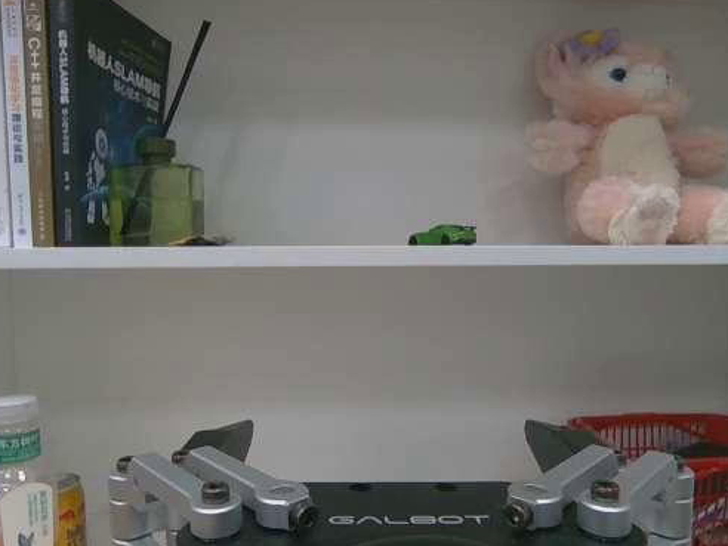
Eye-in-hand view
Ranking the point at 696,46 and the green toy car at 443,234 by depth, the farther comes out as the point at 696,46.
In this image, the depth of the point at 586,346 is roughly 0.800 metres.
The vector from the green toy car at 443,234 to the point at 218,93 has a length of 0.350 metres.
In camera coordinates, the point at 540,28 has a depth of 0.778 metres.
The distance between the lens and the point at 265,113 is 0.754 metres.
